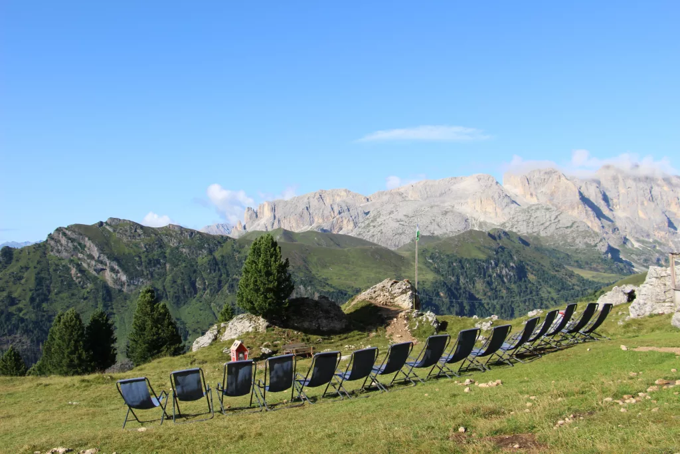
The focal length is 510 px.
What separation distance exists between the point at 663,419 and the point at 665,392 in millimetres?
2027

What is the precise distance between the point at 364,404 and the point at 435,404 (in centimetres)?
229

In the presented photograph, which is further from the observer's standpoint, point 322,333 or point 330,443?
point 322,333

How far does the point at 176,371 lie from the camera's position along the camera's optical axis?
14.3 metres

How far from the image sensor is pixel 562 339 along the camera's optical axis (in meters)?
22.0

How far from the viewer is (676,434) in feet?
25.5

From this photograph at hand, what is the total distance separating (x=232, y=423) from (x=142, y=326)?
55586mm

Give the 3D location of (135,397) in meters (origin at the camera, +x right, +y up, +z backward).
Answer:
(-5.76, -4.78, -14.26)

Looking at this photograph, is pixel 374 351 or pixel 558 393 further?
pixel 374 351

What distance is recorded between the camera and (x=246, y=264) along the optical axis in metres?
49.5

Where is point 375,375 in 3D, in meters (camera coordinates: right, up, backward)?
(1.21, -5.05, -17.27)

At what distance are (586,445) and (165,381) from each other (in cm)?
2167

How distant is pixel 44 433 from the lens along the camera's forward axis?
1443cm

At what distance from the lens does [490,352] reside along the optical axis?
59.9 ft

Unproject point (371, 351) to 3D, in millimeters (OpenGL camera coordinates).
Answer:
(992, -3906, -15938)

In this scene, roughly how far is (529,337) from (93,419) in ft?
51.8

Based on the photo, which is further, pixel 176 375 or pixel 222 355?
pixel 222 355

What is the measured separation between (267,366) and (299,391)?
1739mm

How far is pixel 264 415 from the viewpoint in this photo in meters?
14.1

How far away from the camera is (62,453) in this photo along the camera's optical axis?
34.7 ft

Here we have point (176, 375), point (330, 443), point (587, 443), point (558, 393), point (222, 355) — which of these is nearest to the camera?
point (587, 443)

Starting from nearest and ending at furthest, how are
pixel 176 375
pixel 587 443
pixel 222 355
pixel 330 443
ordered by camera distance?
pixel 587 443 → pixel 330 443 → pixel 176 375 → pixel 222 355

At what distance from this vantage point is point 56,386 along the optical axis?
78.8 feet
